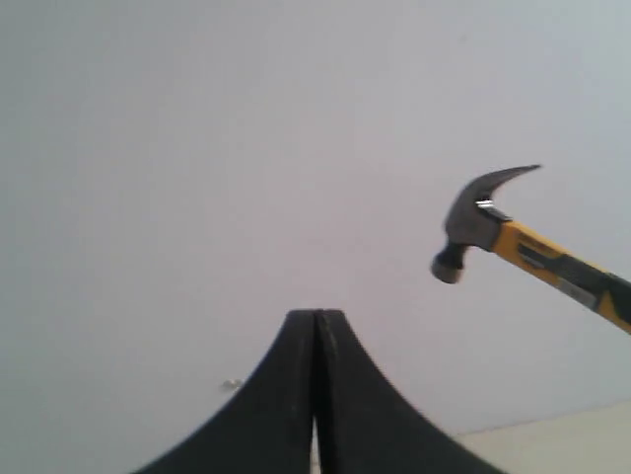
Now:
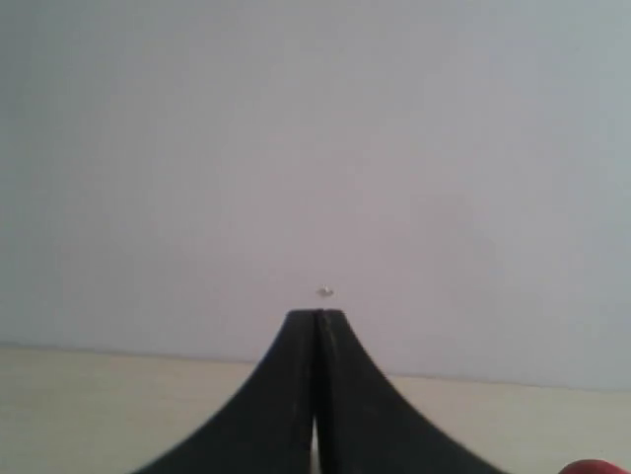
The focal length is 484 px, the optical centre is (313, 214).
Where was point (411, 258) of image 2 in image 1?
hidden
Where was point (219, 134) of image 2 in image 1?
[35, 227]
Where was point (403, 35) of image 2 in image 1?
[261, 63]
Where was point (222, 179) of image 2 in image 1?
[53, 283]
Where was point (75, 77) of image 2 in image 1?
out of view
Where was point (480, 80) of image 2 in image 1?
[363, 104]
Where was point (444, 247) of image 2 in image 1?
[359, 303]
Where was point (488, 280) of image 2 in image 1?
[415, 329]
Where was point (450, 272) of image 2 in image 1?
[371, 329]
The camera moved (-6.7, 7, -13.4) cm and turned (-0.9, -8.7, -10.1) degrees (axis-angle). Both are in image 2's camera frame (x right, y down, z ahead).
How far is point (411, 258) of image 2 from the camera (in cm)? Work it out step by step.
Match in image 1: hidden, so can't triangulate
Depth ≈ 73.2 cm
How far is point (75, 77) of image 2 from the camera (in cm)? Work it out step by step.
Match in image 1: out of view, so can't triangulate
Depth ≈ 60.8 cm
